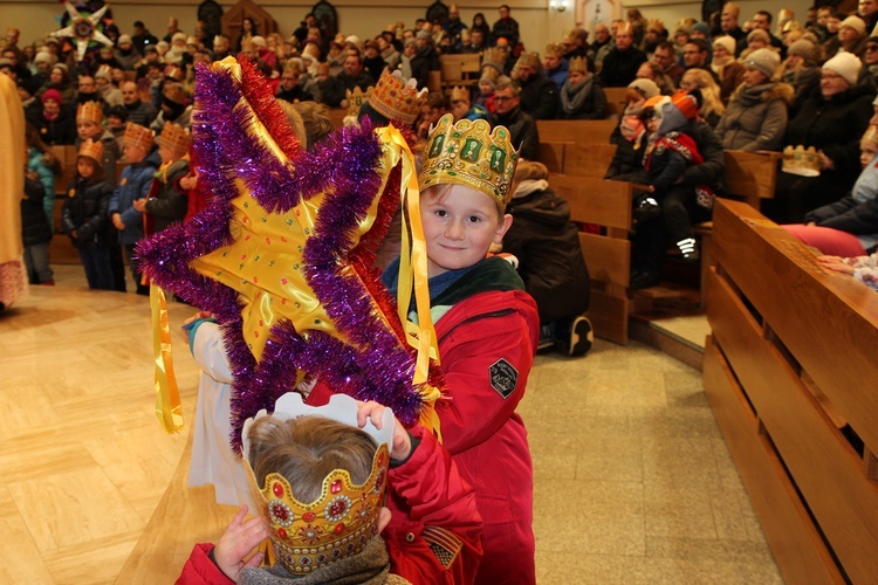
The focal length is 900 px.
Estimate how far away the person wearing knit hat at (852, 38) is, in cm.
645.7
